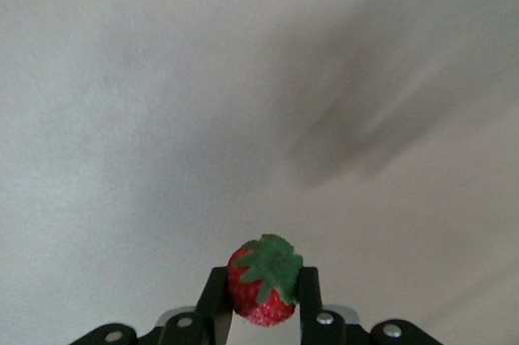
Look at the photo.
**I'm curious how wide the strawberry located at (264, 268) is. Round it.**
1 inch

**Depth reading at the strawberry located at (264, 268)? Round it.**
6 inches

